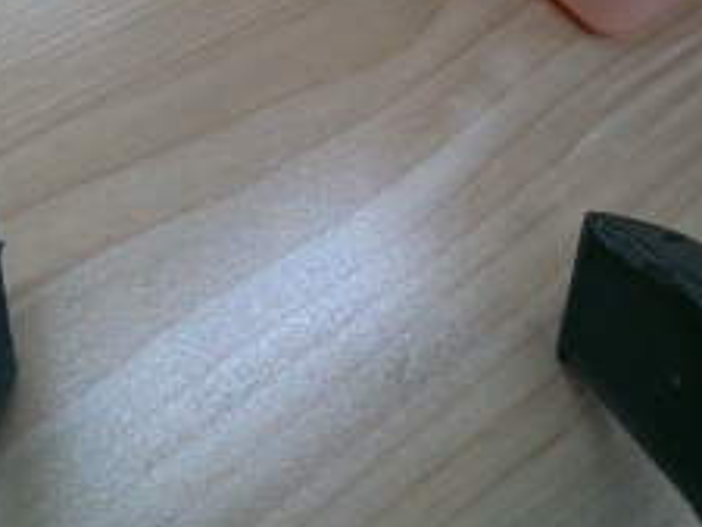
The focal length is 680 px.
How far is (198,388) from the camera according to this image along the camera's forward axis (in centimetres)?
9.9

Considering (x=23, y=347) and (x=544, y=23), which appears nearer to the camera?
(x=23, y=347)

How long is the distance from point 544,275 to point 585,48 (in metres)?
0.051

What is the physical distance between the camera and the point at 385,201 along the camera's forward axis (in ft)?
0.387

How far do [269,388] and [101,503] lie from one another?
2.9 centimetres

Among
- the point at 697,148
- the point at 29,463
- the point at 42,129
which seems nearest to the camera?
the point at 29,463

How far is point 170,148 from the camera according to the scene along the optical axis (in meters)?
0.114

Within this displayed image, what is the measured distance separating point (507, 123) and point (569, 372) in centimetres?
4.6

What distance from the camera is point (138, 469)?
0.093 m

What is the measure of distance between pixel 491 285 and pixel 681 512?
0.042 metres

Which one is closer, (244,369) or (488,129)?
(244,369)

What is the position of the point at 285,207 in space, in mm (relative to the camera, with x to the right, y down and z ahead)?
(-11, -9, 114)

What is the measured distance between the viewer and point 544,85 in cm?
13.4

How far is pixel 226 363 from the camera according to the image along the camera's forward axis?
0.102 metres

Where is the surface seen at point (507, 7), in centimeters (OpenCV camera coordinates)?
(3.0, -5.1, 14.0)

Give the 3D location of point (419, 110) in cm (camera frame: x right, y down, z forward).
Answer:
(1.2, -2.8, 12.7)

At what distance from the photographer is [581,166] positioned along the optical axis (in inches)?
5.04

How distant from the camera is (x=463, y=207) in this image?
120 mm

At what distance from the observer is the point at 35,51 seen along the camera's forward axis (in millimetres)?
117

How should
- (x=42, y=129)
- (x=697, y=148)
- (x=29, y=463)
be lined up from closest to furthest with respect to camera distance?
(x=29, y=463), (x=42, y=129), (x=697, y=148)

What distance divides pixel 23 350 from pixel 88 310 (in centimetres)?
1.1

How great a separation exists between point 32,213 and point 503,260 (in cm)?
7.8
